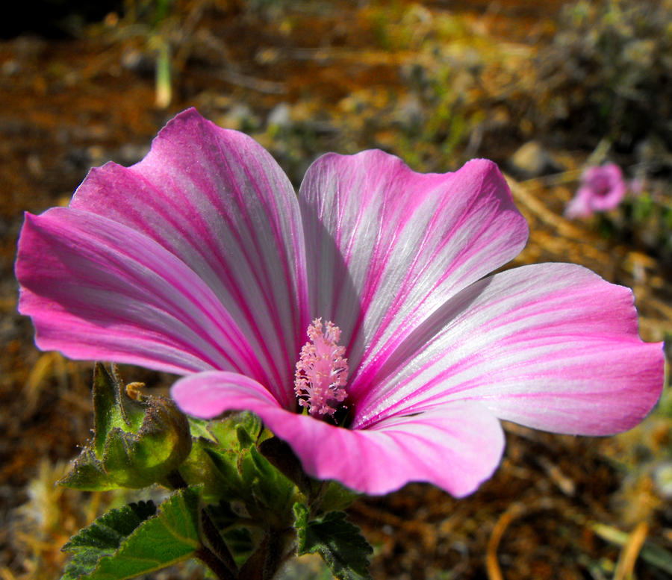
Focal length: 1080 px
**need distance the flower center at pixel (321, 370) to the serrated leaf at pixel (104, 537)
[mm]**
~29 mm

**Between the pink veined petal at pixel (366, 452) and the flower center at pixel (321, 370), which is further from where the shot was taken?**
The flower center

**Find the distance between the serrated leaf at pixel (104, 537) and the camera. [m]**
~0.106 m

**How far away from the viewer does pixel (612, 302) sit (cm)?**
~11.1 cm

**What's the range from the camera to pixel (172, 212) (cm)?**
~11.5 cm

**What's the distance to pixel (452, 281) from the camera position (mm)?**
~123 mm

